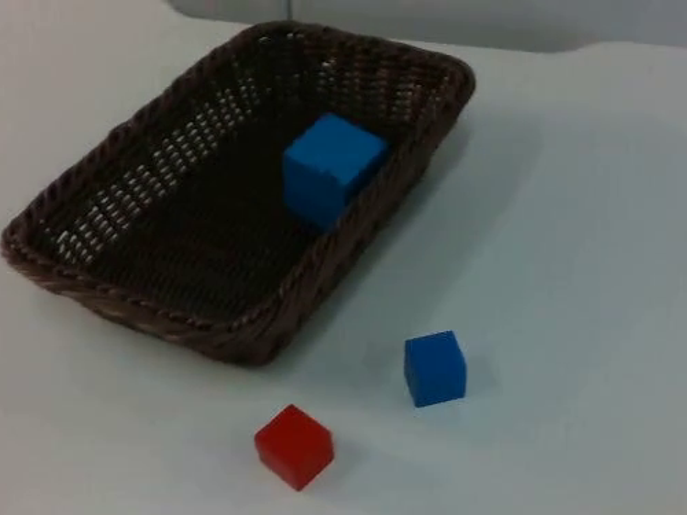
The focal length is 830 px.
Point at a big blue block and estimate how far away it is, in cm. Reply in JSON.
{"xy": [335, 157], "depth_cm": 52.3}
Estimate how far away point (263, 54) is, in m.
0.628
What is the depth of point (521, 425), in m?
0.466
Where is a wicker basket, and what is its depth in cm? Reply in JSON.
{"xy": [168, 232], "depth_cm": 56.6}
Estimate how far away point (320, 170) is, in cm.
51.8
